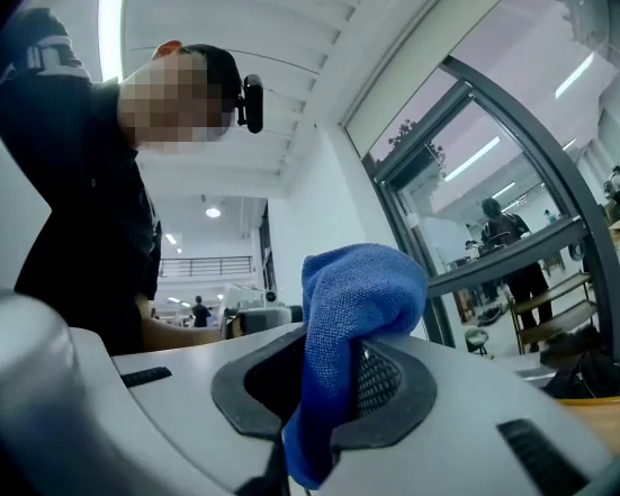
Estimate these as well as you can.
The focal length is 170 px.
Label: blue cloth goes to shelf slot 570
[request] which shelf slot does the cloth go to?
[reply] Slot 570
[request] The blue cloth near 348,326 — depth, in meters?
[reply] 0.078 m
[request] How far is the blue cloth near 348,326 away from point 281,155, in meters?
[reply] 2.392 m
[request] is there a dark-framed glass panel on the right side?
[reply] Yes, on the right
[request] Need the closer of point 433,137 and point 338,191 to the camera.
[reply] Point 433,137
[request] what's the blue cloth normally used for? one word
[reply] Cleaning
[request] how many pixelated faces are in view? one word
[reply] One
